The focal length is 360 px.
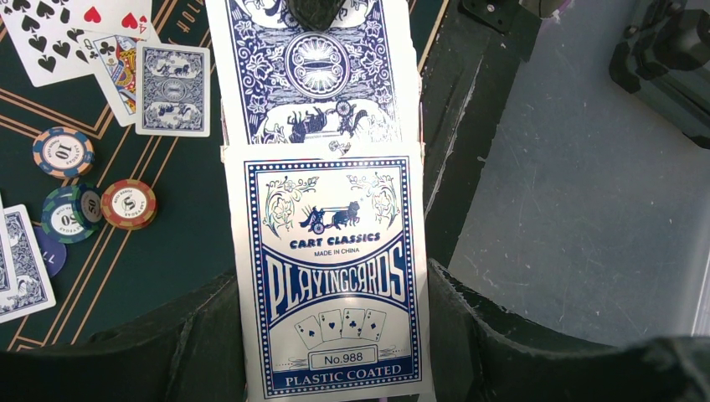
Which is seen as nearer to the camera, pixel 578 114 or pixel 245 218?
pixel 245 218

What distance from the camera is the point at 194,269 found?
1.092 ft

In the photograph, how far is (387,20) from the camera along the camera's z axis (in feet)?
0.398

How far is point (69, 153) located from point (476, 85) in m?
0.414

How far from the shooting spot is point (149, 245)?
0.323 meters

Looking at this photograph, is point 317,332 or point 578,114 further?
point 578,114

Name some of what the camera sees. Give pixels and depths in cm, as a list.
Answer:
- blue-backed card (309, 75): 11.5 cm

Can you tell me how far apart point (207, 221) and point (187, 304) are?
0.266 metres

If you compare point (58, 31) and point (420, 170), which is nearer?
point (420, 170)

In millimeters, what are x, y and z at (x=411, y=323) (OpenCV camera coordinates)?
(11, 27, 80)

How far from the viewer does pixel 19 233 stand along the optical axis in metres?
0.291

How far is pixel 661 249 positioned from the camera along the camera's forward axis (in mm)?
497

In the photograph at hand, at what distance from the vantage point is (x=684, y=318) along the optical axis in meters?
0.500

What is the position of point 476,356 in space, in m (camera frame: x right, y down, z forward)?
(0.010, 0.014, 0.032)

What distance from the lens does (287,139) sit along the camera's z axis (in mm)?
112

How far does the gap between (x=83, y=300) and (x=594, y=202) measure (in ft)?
1.893

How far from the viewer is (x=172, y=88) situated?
336 mm

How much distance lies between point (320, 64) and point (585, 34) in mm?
519
